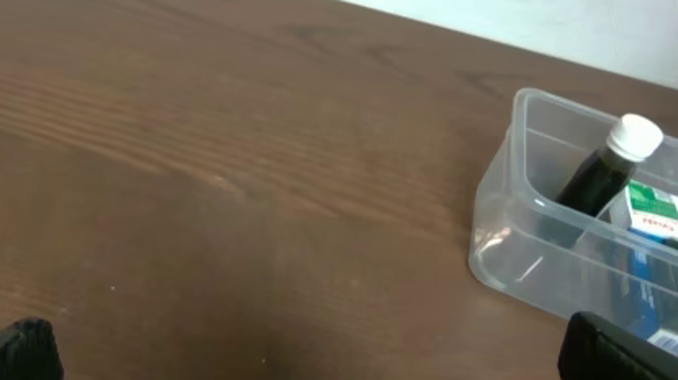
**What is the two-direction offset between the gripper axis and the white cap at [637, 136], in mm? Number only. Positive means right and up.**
(233, -74)

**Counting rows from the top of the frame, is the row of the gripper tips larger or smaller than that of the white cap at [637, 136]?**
larger

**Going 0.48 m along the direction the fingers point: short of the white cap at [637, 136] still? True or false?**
false

